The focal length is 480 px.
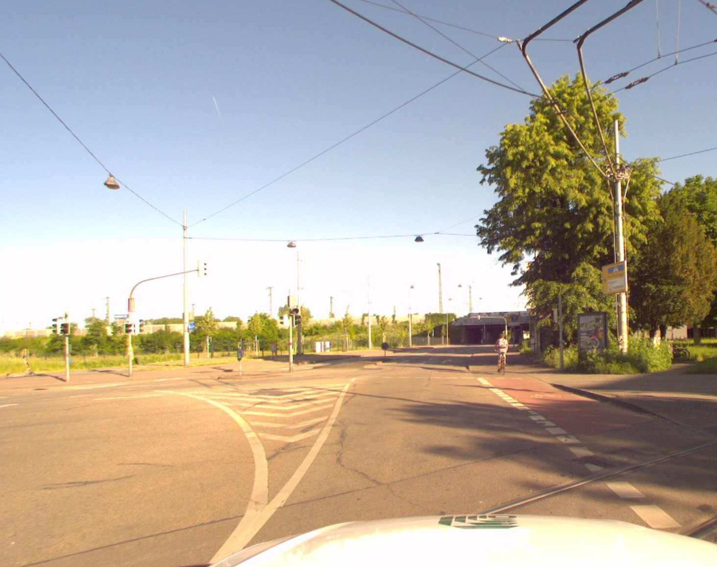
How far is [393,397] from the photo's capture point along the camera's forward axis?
12120mm

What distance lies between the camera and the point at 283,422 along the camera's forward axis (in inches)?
366

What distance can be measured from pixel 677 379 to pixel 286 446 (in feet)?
41.9

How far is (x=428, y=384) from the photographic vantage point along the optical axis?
16509 millimetres

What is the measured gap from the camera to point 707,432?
20.3ft

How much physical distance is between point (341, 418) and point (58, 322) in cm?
2295

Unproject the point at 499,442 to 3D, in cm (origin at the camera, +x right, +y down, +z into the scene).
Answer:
(202, 224, 641)

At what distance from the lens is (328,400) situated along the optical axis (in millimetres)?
11973

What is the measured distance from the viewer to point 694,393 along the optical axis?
32.3 feet

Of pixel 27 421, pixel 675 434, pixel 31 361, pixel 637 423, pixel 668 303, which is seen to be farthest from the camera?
pixel 31 361

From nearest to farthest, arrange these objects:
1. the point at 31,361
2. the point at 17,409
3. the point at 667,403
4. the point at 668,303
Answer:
1. the point at 667,403
2. the point at 17,409
3. the point at 668,303
4. the point at 31,361

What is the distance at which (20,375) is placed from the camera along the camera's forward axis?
105 ft

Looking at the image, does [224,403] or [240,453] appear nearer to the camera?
[240,453]

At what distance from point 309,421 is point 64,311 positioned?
2260 cm

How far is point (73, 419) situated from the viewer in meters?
10.6

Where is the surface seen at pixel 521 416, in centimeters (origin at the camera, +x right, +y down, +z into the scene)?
(313, 252, 854)

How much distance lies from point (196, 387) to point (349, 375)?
6.73 meters

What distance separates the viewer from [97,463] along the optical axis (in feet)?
22.5

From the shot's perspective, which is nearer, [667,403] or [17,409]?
[667,403]

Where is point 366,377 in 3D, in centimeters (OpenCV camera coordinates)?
(44, 387, 2000)

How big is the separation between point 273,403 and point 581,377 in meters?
11.6

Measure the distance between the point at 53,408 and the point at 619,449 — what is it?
1240 centimetres

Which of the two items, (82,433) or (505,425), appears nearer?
(505,425)
